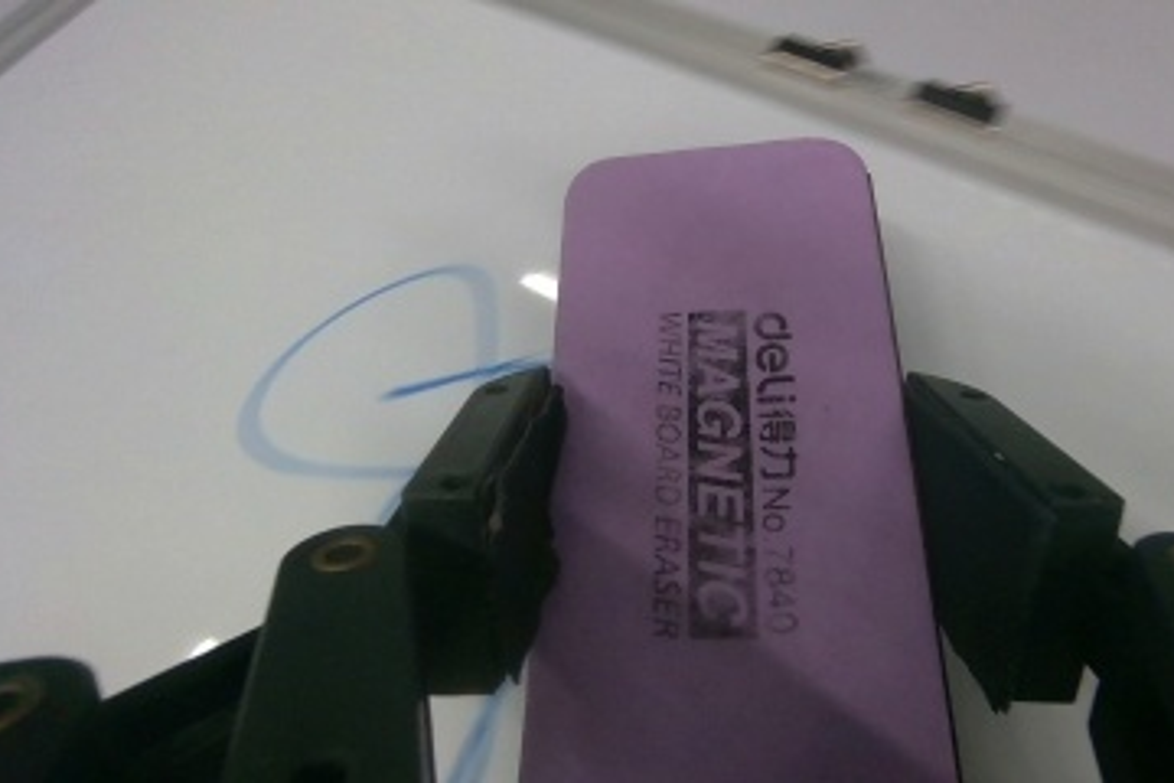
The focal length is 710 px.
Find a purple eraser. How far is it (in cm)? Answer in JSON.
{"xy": [735, 657], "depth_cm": 7.6}
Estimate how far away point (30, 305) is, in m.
0.16
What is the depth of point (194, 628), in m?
0.12
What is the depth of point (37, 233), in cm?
17.2
